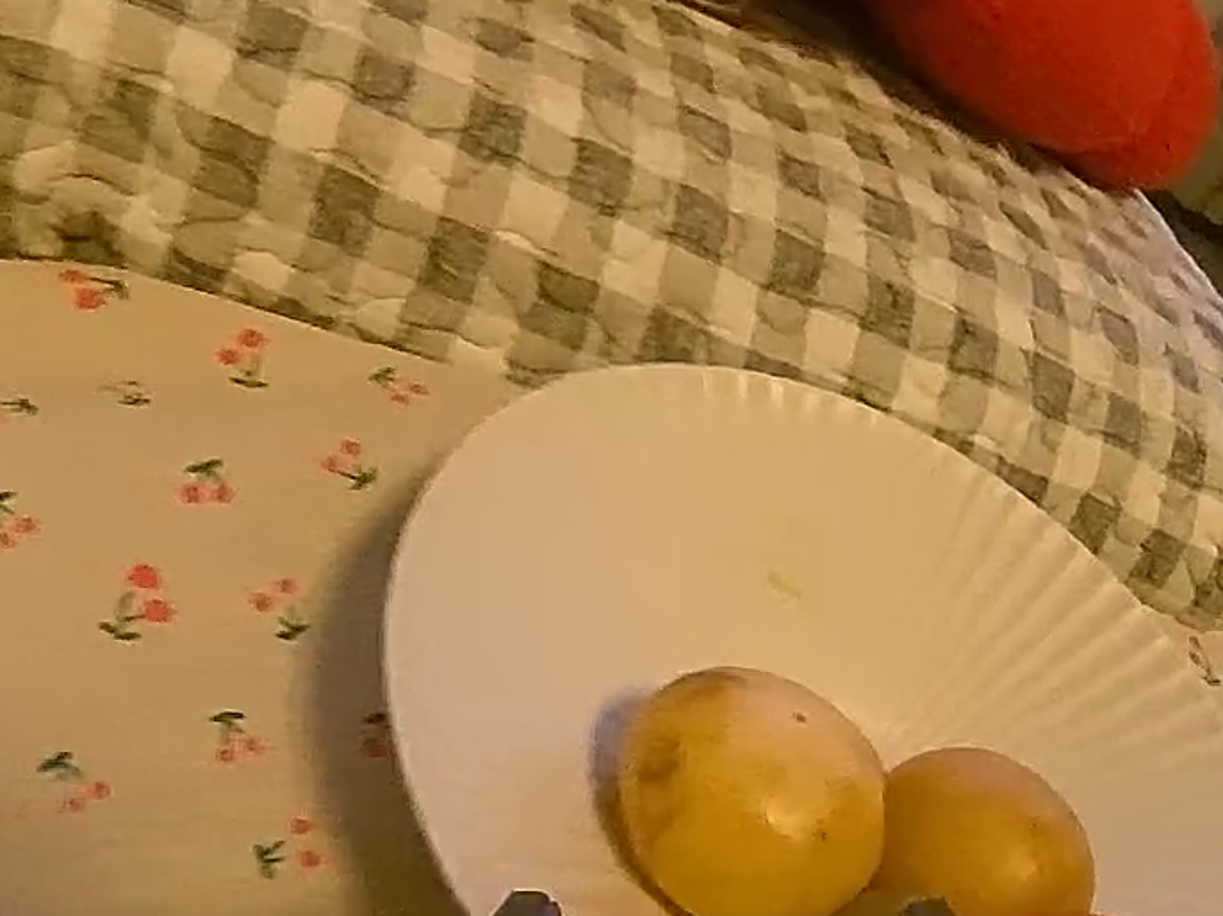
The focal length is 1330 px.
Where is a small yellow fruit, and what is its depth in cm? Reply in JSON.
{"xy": [746, 785], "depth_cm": 22.3}
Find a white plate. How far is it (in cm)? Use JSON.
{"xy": [615, 535], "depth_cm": 27.8}
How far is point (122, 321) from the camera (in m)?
0.28
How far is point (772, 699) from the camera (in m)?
0.23
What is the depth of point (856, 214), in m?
0.37
